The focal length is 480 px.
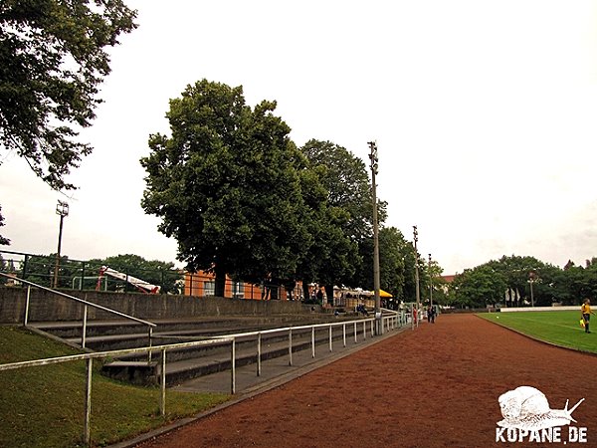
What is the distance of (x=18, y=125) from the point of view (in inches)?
382

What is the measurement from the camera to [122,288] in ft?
63.3

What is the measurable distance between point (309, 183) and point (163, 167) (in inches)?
444

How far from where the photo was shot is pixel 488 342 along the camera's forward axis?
21422 mm

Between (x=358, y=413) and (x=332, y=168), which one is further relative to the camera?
(x=332, y=168)

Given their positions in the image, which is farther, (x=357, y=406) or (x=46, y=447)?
(x=357, y=406)

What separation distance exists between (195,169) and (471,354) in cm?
1333

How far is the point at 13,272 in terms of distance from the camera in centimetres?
1380

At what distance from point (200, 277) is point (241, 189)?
4.91m

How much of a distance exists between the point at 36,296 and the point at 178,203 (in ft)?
31.8

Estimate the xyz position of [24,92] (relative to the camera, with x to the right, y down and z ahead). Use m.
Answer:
(-5.10, -2.45, 8.95)

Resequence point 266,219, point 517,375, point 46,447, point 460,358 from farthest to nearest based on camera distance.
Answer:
point 266,219 → point 460,358 → point 517,375 → point 46,447

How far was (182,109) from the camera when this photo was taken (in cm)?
2312

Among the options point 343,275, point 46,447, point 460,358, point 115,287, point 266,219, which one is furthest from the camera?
point 343,275

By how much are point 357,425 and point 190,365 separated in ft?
15.7

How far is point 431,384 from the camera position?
9.89m

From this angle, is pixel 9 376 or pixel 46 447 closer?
pixel 46 447

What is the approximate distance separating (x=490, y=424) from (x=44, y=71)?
1050 cm

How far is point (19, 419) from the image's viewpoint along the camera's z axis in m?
5.46

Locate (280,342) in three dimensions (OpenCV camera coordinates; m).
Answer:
(-0.64, 4.15, 16.81)

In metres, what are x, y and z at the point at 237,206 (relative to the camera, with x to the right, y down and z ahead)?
(-2.79, -0.79, 21.95)

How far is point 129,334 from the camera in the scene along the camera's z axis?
1206cm

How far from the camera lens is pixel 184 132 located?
2306 cm
